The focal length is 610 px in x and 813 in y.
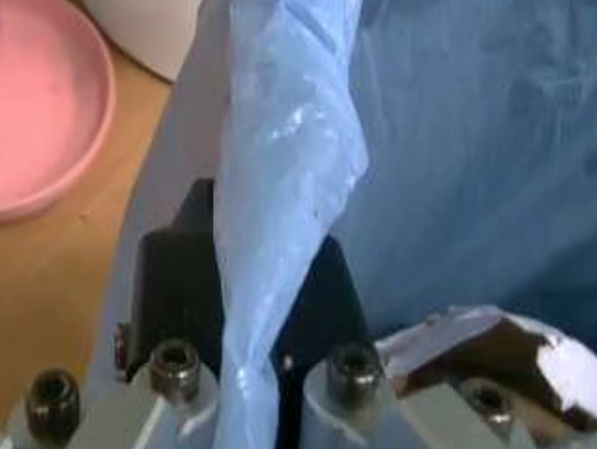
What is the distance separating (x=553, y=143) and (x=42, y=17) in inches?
18.46

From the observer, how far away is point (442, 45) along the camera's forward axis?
19.2 cm

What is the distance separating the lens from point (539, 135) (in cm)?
21.6

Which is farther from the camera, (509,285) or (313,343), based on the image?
(509,285)

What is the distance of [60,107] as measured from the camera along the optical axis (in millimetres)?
505

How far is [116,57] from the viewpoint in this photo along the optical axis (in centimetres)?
57.0

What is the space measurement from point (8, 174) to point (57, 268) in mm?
75

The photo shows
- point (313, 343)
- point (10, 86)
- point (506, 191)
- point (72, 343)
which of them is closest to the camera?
point (313, 343)

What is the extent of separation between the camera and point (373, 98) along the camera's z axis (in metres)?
0.197

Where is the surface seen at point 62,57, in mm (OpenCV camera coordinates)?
(-218, -117, 528)

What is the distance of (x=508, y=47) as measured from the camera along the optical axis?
0.642 feet

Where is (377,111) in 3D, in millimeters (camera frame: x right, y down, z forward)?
(24, -27, 201)

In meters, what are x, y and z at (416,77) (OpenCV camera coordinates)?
(0.035, -0.034, 0.197)

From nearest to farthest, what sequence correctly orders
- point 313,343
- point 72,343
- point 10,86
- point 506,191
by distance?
1. point 313,343
2. point 506,191
3. point 72,343
4. point 10,86

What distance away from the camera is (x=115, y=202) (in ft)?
1.633

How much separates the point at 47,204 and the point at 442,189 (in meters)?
0.349

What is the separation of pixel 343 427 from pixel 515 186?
159mm

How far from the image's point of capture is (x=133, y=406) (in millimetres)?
79

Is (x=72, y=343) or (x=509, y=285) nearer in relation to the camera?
(x=509, y=285)

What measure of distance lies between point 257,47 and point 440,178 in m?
0.126

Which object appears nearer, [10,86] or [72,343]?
[72,343]

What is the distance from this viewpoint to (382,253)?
23.4 centimetres

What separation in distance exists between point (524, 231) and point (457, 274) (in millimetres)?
26
